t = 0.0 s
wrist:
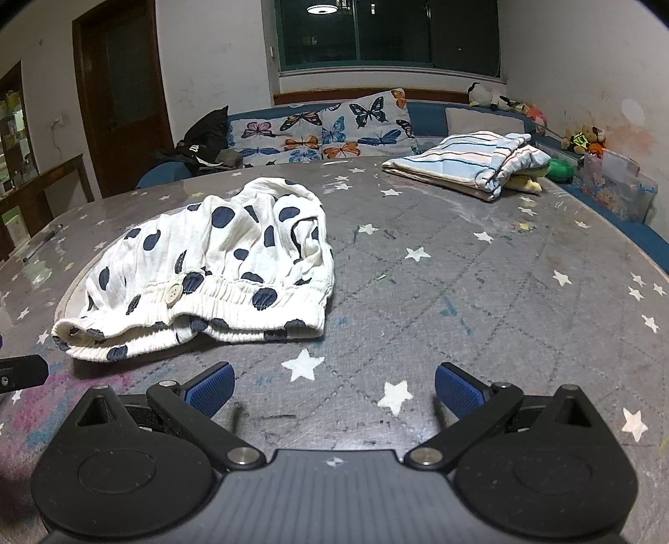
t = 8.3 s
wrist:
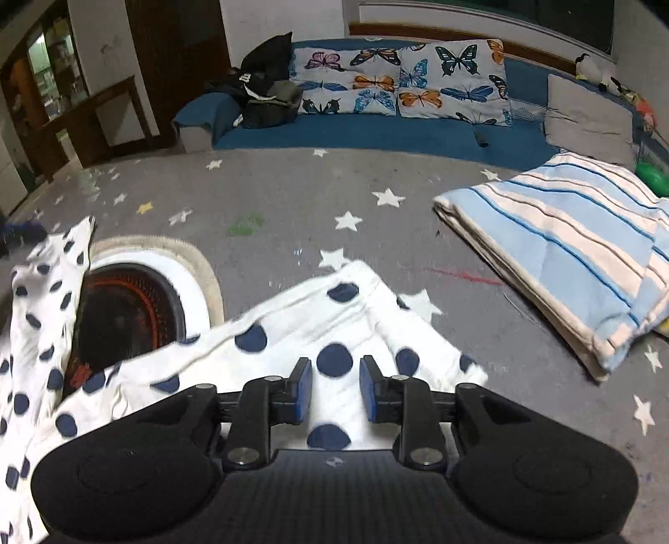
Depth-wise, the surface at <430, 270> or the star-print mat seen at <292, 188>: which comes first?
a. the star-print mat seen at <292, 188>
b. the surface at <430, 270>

b

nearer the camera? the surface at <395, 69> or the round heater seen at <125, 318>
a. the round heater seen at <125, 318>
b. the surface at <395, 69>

a

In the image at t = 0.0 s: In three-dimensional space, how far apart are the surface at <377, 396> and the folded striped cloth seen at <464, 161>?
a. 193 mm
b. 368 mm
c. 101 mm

b

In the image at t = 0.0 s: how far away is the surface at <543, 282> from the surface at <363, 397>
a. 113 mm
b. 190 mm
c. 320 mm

b

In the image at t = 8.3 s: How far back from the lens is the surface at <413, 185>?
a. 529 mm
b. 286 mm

b

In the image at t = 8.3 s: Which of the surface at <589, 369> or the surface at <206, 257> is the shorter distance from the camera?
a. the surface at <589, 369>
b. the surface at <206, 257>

a

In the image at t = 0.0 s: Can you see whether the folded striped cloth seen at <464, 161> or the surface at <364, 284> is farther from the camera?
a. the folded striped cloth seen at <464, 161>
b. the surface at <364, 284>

a

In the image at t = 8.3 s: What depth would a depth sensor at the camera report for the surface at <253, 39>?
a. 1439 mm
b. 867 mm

a

